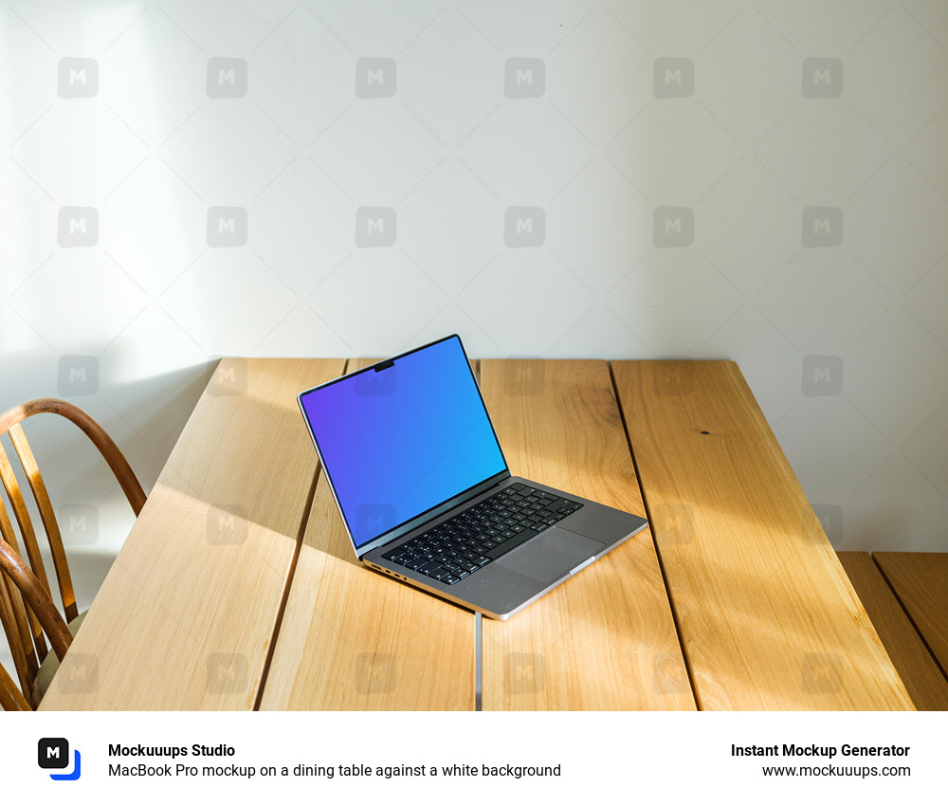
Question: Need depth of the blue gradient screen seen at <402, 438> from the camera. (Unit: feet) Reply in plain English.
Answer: It's about 5.7ft away.

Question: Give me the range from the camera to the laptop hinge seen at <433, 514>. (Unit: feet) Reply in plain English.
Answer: It's 5.7ft away.

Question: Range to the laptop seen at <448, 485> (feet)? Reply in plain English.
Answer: I'd say 5.8ft.

